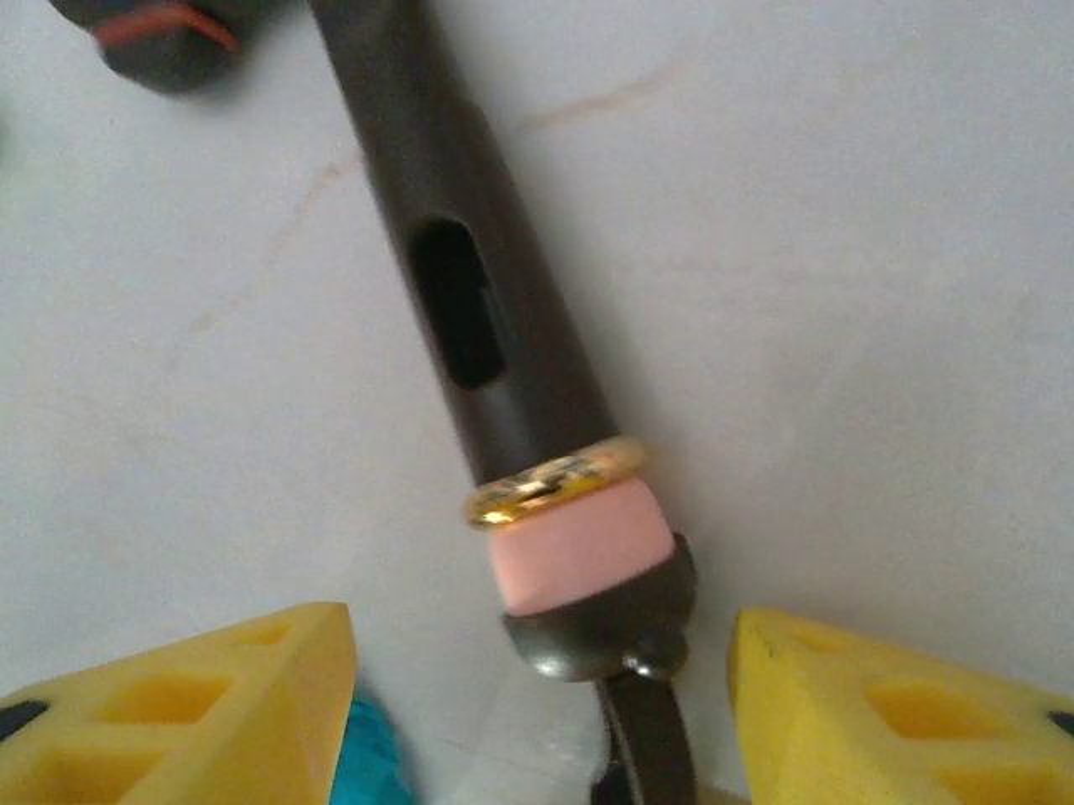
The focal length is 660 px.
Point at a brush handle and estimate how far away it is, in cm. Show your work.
Location: (527, 403)
Opposite edges: (393, 244), (517, 199)
Size in pixels = √((517 - 393)² + (244 - 199)²) = 132 px
Real size ≈ 2.1 cm
Depth = focal length × real size / size in pixels = 660 × 2.1 / 132 = 10.5 cm
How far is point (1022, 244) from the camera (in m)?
0.09
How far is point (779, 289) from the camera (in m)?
0.10
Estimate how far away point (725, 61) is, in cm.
10.4
